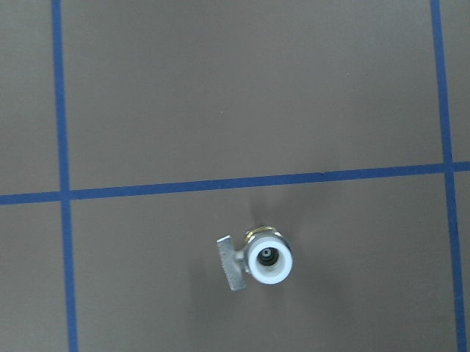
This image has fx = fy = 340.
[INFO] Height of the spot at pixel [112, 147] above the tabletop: 0 mm
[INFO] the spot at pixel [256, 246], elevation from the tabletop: 60 mm
